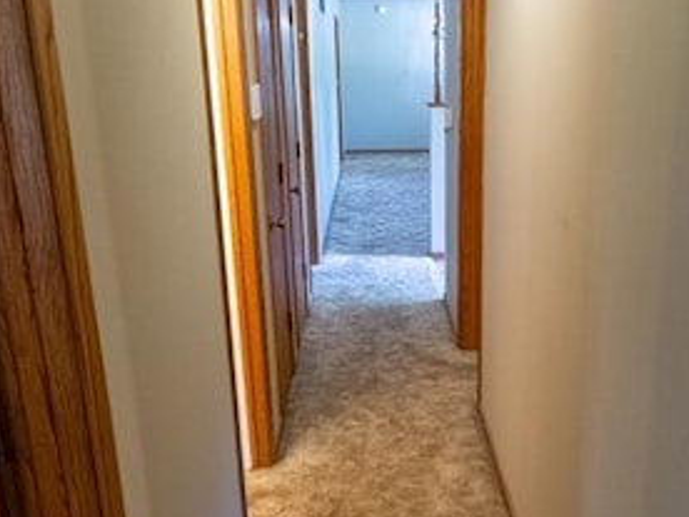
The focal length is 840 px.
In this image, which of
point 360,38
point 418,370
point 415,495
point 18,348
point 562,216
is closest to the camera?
point 18,348

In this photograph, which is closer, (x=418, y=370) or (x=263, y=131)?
(x=263, y=131)

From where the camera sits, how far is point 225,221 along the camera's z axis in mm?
2965

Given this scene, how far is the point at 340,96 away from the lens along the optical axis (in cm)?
1150

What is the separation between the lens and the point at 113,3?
1.45 metres

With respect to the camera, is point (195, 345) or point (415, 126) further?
point (415, 126)

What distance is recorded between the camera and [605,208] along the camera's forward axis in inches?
64.3

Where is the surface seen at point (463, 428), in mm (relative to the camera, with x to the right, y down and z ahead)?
(501, 716, 3453)

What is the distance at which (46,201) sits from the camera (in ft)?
3.67

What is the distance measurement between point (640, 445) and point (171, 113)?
3.81 feet

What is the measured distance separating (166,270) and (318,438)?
1.84 m

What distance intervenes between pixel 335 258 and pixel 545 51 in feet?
13.8

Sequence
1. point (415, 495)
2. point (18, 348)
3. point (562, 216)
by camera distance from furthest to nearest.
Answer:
point (415, 495), point (562, 216), point (18, 348)

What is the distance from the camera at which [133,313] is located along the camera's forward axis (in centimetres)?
149

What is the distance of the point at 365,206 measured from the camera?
325 inches

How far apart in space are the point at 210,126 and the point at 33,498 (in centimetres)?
126

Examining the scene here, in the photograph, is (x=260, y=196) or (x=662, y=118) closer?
(x=662, y=118)

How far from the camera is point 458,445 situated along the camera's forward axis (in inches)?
130

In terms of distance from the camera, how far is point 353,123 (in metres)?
12.7

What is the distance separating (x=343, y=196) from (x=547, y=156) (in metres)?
6.76

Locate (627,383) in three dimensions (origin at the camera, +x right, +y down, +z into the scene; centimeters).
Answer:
(52, 23, 151)

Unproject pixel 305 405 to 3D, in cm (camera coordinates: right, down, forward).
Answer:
(-17, 66, 372)

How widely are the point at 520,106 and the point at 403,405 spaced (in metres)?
1.64
